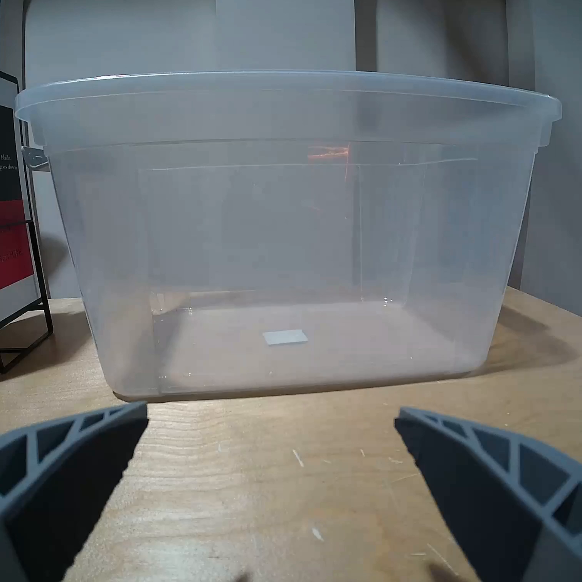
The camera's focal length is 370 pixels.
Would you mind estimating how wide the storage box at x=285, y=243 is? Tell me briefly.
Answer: Approximately 0.225 metres.
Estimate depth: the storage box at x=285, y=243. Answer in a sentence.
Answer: That's 0.254 metres.
